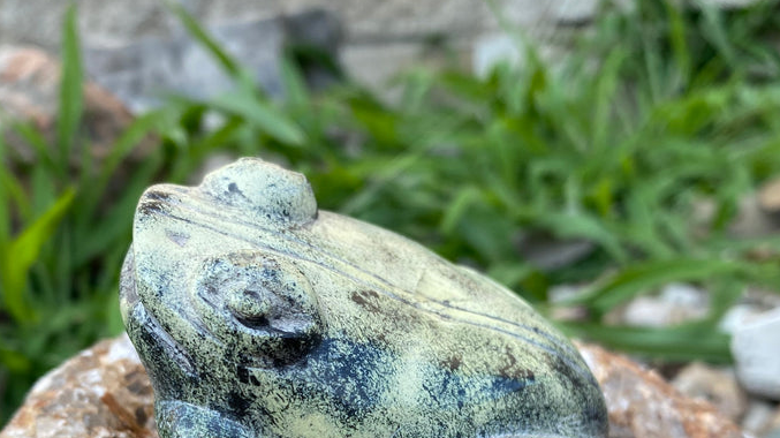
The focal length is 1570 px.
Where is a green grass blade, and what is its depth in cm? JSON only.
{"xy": [69, 87], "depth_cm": 36.6}
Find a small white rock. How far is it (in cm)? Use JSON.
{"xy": [667, 306], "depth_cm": 36.3}
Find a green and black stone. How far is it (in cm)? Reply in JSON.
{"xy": [361, 414], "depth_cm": 20.5}
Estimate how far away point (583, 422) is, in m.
0.220
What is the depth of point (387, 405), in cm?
20.6
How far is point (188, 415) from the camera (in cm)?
20.8
